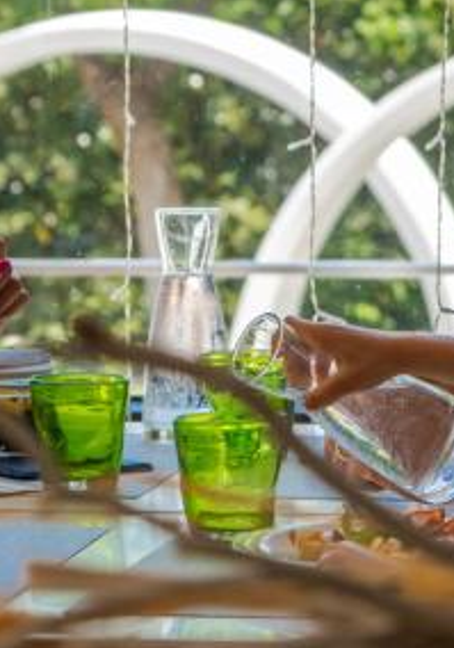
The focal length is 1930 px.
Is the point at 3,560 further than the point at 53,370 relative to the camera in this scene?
No

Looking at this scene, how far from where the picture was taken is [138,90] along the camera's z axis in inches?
243

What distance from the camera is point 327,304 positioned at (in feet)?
19.5

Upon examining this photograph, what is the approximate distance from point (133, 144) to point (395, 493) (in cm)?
480

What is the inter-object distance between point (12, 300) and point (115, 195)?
15.4 ft

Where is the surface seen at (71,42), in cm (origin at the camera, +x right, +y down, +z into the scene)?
(-37, -68, 462)

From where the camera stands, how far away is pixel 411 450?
1.31 m

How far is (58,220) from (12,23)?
0.67 meters

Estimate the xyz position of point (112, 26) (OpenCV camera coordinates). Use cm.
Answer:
(-26, -68, 441)

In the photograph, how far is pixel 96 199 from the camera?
6420mm

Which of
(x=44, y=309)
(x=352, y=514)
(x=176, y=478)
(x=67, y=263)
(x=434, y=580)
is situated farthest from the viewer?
(x=44, y=309)

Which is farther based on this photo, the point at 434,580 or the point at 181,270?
the point at 181,270

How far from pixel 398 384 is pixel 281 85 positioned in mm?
3312

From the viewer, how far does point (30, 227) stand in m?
6.47

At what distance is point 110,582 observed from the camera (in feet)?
1.27

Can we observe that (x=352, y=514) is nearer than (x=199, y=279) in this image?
Yes

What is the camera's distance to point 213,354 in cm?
173

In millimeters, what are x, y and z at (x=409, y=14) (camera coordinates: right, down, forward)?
(585, -990, 6155)

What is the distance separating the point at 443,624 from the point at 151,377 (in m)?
1.54

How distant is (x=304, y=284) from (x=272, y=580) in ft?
16.7

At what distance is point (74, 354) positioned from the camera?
0.43m

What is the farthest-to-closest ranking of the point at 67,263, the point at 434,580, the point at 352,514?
the point at 67,263, the point at 352,514, the point at 434,580

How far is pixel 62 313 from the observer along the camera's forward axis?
623 centimetres
